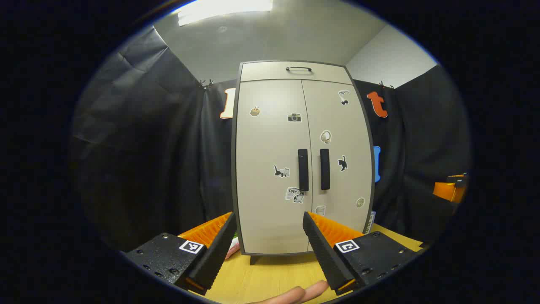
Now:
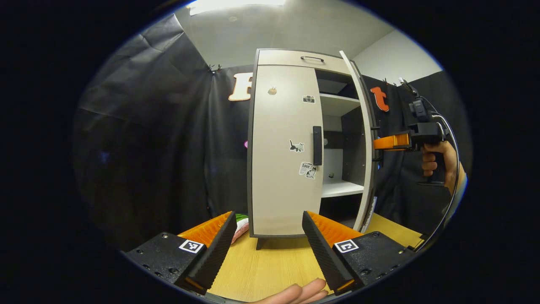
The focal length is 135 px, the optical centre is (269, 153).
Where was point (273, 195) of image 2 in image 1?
[260, 219]
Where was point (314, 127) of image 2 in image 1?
[300, 150]
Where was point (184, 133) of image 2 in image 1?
[176, 153]
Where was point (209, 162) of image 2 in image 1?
[205, 180]
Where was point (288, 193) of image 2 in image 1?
[275, 217]
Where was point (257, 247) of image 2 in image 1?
[250, 263]
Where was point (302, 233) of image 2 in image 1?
[293, 252]
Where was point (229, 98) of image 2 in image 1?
[221, 115]
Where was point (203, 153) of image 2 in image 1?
[198, 170]
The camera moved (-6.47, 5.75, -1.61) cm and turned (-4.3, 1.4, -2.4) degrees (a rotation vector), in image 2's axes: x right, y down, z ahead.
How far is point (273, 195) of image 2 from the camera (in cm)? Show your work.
Match in image 1: (260, 219)
Lens distortion: too large to triangulate
Depth by eye ≈ 44.5 cm
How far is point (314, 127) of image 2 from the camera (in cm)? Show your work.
Match in image 1: (300, 150)
Lens distortion: too large to triangulate
Depth by eye ≈ 40.7 cm
